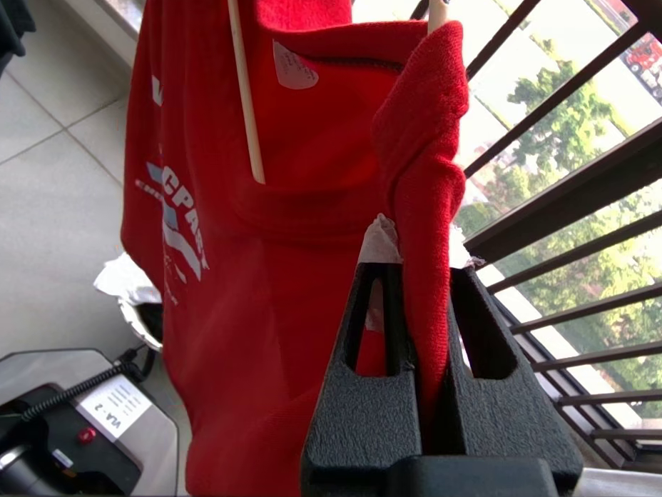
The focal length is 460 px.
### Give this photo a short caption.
Gripper holding a garment by a railing

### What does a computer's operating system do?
Manages its hardware and runs programs

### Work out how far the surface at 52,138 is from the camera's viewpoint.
4.4 feet

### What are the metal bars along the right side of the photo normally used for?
Keeping people from falling

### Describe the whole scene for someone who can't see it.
A black gripper pinches part of a red shirt with a white and blue print, and light-coloured sticks are at the shirt's neck opening. Below is a grey tiled floor, with a grey and black device with a coiled cord at the lower left. On the right, dark railing bars look out over green trees in bright daylight.

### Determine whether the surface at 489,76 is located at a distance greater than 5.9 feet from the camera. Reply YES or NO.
NO

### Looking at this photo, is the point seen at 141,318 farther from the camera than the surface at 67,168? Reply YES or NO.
NO

